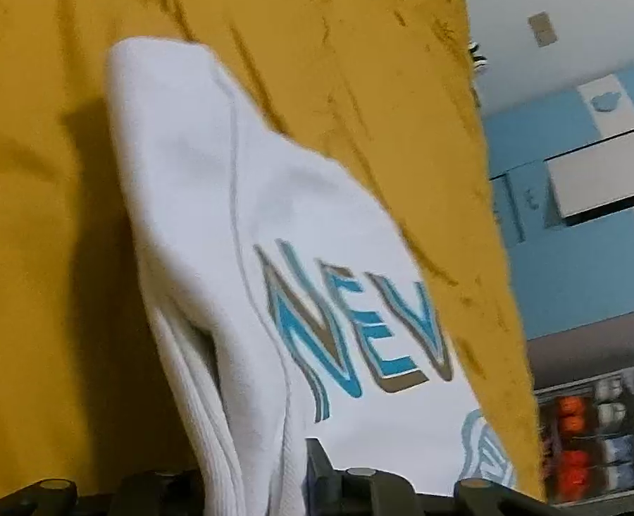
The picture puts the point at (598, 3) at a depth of 1.72 m.
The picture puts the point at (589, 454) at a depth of 1.61 m.
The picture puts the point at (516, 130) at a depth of 2.06 m.
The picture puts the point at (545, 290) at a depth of 1.65 m.
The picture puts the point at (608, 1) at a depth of 1.70 m.
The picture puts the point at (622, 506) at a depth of 1.48 m.
